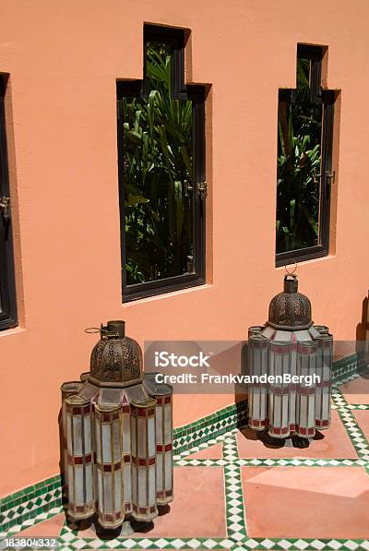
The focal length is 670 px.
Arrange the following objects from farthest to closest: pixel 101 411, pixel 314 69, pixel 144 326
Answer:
pixel 314 69
pixel 144 326
pixel 101 411

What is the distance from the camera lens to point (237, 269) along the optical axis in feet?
15.2

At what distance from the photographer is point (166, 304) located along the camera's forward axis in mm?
4185

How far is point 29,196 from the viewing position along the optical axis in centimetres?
340

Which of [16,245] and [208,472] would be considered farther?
[208,472]

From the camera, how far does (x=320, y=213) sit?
551 centimetres

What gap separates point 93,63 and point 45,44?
305mm

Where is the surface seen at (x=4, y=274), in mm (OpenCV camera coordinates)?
(-935, -5, 3450)

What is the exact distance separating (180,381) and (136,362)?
1077 mm

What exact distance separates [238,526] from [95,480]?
2.72 feet

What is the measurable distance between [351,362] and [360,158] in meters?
1.79

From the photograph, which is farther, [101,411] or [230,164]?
[230,164]

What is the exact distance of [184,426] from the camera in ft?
14.7

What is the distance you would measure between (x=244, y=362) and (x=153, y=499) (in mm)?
1473

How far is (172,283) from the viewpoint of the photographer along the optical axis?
4.31 metres

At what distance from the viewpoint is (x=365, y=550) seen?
11.2ft

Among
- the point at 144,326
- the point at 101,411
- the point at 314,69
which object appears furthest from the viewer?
the point at 314,69

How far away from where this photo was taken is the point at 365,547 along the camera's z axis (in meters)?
3.44

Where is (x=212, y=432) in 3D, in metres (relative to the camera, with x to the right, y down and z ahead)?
(0.20, 1.10, 4.67)

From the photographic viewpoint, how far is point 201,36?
410 cm

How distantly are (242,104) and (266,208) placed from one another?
77cm

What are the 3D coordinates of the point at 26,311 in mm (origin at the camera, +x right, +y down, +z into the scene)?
(-823, 187, 3462)

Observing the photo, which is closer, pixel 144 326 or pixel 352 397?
pixel 144 326
